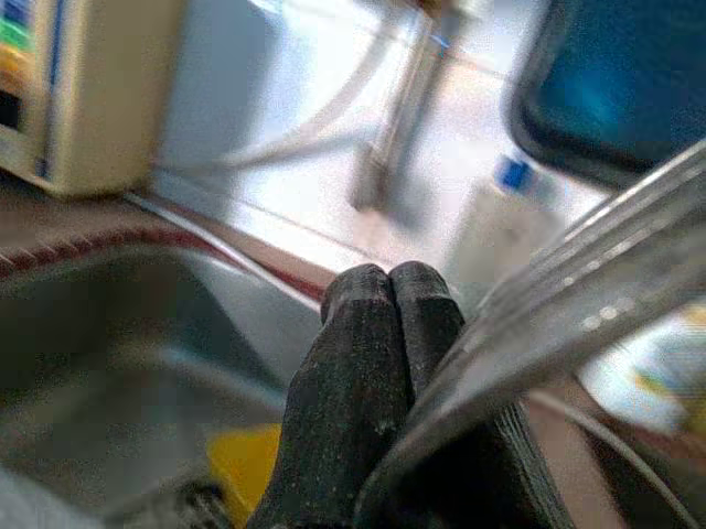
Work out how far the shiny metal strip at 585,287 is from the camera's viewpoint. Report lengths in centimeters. 5.9 centimeters
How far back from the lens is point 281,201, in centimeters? 55.7 centimeters
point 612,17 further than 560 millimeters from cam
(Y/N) N
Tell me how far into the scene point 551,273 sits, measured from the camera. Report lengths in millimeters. 67 millimeters
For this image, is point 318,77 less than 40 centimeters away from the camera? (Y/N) N
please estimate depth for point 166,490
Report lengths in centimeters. 38.2 centimeters
